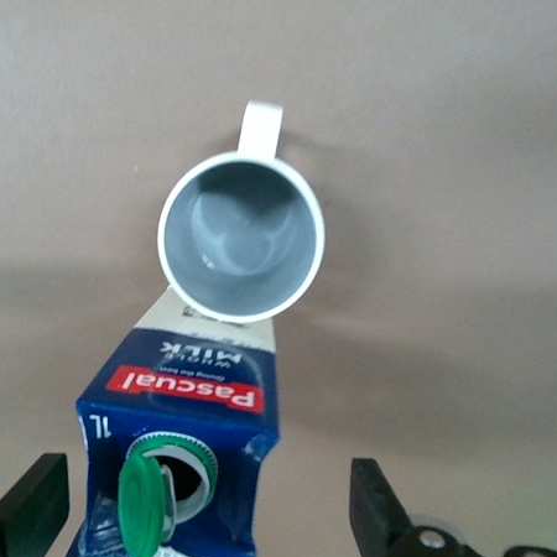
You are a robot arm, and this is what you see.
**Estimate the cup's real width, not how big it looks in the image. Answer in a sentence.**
My estimate is 7.8 centimeters.

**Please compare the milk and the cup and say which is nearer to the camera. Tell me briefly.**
The milk.

